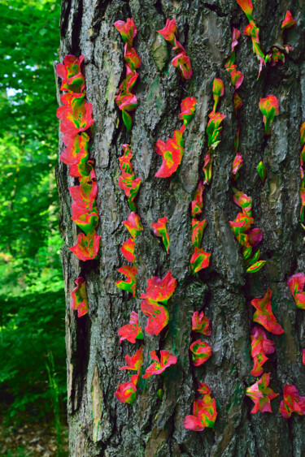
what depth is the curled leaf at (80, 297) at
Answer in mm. About 774 millimetres from the camera.
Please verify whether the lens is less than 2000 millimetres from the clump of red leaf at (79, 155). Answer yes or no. yes
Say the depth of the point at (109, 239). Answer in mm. The point at (109, 239) sits about 736 millimetres away.
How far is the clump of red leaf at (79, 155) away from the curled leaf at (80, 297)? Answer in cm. Straight line: 22 centimetres.
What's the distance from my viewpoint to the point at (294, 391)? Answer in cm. Approximately 70 centimetres.
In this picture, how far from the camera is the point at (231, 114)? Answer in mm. Roughly 694 millimetres from the viewpoint.
